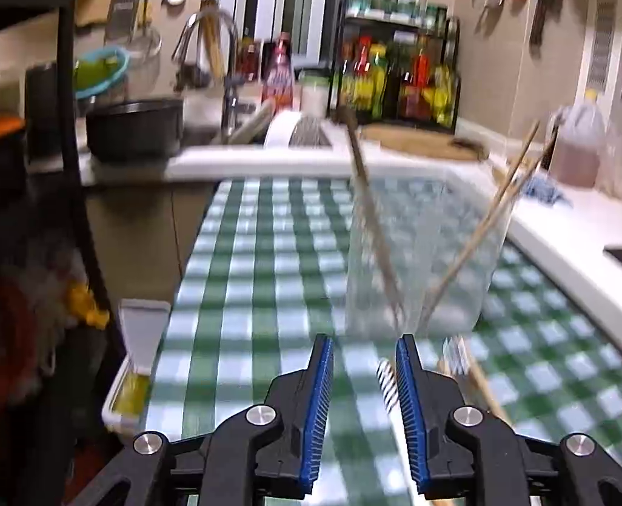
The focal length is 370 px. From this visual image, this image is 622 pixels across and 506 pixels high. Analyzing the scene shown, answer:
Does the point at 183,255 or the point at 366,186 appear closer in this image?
the point at 366,186

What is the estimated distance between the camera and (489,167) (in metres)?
0.792

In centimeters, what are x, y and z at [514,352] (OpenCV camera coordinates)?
(20.8, 10.4, 33.4)

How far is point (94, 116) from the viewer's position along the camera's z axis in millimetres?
585

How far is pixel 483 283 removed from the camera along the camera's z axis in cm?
34.6

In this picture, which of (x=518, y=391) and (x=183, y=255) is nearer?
(x=518, y=391)

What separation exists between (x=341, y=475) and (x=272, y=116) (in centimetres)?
86.5

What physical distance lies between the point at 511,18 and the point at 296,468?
3.614ft

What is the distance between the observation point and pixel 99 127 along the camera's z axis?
59.5cm

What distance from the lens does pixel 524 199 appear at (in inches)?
23.77

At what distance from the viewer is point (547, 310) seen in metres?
0.394

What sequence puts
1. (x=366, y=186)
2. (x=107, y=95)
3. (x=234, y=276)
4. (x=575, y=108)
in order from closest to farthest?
(x=366, y=186) → (x=234, y=276) → (x=575, y=108) → (x=107, y=95)

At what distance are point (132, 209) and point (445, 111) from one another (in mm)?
968

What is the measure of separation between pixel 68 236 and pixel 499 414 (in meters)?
0.860

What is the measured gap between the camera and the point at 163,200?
749 millimetres

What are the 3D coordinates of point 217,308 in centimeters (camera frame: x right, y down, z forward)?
(-10.2, 5.9, 39.4)

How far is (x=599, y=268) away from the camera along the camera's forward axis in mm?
385

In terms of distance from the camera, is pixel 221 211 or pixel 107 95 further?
pixel 107 95

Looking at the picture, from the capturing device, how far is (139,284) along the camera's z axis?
0.842m

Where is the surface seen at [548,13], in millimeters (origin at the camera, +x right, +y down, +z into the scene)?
(591, -634, 674)

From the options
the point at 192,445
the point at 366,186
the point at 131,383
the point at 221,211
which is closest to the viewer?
the point at 192,445

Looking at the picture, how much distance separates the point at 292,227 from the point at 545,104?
2.547 ft

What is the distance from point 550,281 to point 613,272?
0.321 ft
